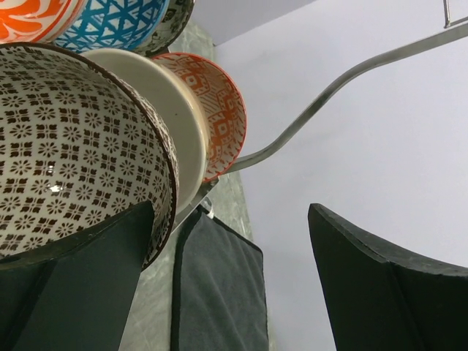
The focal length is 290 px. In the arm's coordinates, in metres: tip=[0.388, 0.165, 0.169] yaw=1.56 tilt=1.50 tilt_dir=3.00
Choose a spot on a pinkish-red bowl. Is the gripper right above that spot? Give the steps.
Pinkish-red bowl: at (223, 110)
Where the gripper would land: (44, 250)
Offset right in the image ≈ 0.057 m
Offset up in the image ≈ 0.140 m
Image right, in the arm's axes = (cos(yaw), sin(yaw)) = (cos(1.56), sin(1.56)) = (0.011, 1.000)
Image up, in the arm's axes = (-sin(yaw), cos(yaw)) = (-1.000, 0.011)
Move = offset right · image right + offset up · image up = 0.057 · (0.011, 1.000) + 0.140 · (-1.000, 0.011) = (-0.139, 0.059) m
Goal = tip + move = (0.388, 0.165) + (-0.139, 0.059) = (0.249, 0.224) m
Distance to move = √((-0.139)² + 0.059²) = 0.151 m
Lined up (within 0.02 m)? 0.151 ≥ 0.02, so no
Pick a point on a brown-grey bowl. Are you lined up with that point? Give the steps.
Brown-grey bowl: at (66, 146)
Where the gripper would land: (44, 250)
Offset right in the image ≈ -0.050 m, after correcting for the viewing angle (in raw pixels, the point is right of the landing spot)
Offset up in the image ≈ 0.036 m
Image right, in the arm's axes = (cos(yaw), sin(yaw)) = (cos(1.56), sin(1.56)) = (0.011, 1.000)
Image up, in the arm's axes = (-sin(yaw), cos(yaw)) = (-1.000, 0.011)
Move = offset right · image right + offset up · image up = -0.050 · (0.011, 1.000) + 0.036 · (-1.000, 0.011) = (-0.037, -0.050) m
Goal = tip + move = (0.388, 0.165) + (-0.037, -0.050) = (0.351, 0.115) m
Distance to move = √((-0.037)² + (-0.050)²) = 0.062 m
Lined up (within 0.02 m)? 0.062 ≥ 0.02, so no
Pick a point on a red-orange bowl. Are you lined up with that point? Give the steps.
Red-orange bowl: at (29, 17)
Where the gripper would land: (44, 250)
Offset right in the image ≈ -0.092 m
Offset up in the image ≈ 0.108 m
Image right, in the arm's axes = (cos(yaw), sin(yaw)) = (cos(1.56), sin(1.56)) = (0.011, 1.000)
Image up, in the arm's axes = (-sin(yaw), cos(yaw)) = (-1.000, 0.011)
Move = offset right · image right + offset up · image up = -0.092 · (0.011, 1.000) + 0.108 · (-1.000, 0.011) = (-0.109, -0.091) m
Goal = tip + move = (0.388, 0.165) + (-0.109, -0.091) = (0.279, 0.074) m
Distance to move = √((-0.109)² + (-0.091)²) = 0.142 m
Lined up (within 0.02 m)? 0.142 ≥ 0.02, so no
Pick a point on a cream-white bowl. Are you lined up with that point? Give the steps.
Cream-white bowl: at (179, 118)
Where the gripper would land: (44, 250)
Offset right in the image ≈ -0.021 m, after correcting for the viewing angle (in raw pixels, the point is right of the landing spot)
Offset up in the image ≈ 0.058 m
Image right, in the arm's axes = (cos(yaw), sin(yaw)) = (cos(1.56), sin(1.56)) = (0.011, 1.000)
Image up, in the arm's axes = (-sin(yaw), cos(yaw)) = (-1.000, 0.011)
Move = offset right · image right + offset up · image up = -0.021 · (0.011, 1.000) + 0.058 · (-1.000, 0.011) = (-0.058, -0.020) m
Goal = tip + move = (0.388, 0.165) + (-0.058, -0.020) = (0.330, 0.145) m
Distance to move = √((-0.058)² + (-0.020)²) = 0.061 m
Lined up (within 0.02 m)? 0.061 ≥ 0.02, so no
